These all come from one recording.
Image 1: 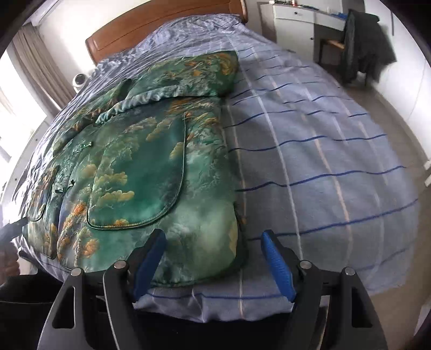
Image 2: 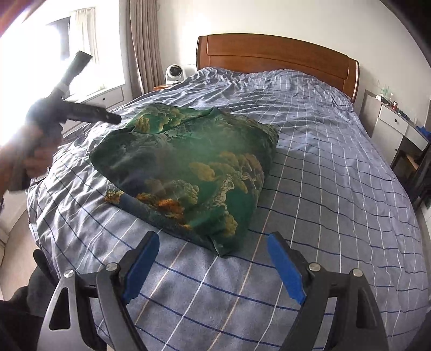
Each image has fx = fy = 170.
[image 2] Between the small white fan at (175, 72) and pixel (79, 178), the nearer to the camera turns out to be pixel (79, 178).
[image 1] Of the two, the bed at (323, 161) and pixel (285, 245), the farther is the bed at (323, 161).
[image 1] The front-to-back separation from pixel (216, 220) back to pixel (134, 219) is 3 cm.
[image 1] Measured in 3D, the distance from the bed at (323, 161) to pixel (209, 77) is 23 cm.
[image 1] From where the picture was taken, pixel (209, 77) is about 25 cm away.
